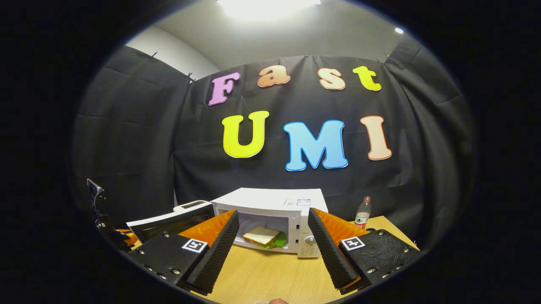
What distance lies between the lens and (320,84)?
746 millimetres

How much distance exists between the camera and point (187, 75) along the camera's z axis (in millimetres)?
1030

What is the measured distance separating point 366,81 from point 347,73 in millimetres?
159

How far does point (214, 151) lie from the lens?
82.8cm

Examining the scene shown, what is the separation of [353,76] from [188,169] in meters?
1.433

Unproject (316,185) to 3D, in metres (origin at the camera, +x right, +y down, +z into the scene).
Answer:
(0.230, 0.186, 0.670)

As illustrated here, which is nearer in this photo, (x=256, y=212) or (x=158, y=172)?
(x=256, y=212)

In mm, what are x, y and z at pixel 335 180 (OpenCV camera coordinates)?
(331, 153, 649)

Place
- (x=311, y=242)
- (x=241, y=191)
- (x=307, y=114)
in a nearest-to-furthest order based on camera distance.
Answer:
1. (x=311, y=242)
2. (x=241, y=191)
3. (x=307, y=114)

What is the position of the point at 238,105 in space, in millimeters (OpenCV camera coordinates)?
(-238, -385, 853)

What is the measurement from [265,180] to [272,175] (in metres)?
0.052

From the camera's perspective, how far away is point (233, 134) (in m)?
0.817

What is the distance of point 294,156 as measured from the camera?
2.364ft

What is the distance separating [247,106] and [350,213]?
3.195 ft

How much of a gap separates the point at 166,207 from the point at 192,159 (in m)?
0.538

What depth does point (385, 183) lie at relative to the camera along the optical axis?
55.9 cm

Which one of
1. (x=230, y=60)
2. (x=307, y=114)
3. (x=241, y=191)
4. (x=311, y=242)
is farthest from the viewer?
(x=230, y=60)

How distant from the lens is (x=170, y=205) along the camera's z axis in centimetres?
78.0

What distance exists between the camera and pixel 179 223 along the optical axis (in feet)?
0.883

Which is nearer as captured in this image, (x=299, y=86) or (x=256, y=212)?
(x=256, y=212)

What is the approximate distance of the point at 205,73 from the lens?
1813 mm

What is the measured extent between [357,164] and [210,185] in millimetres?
899

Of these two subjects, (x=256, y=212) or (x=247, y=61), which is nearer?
(x=256, y=212)
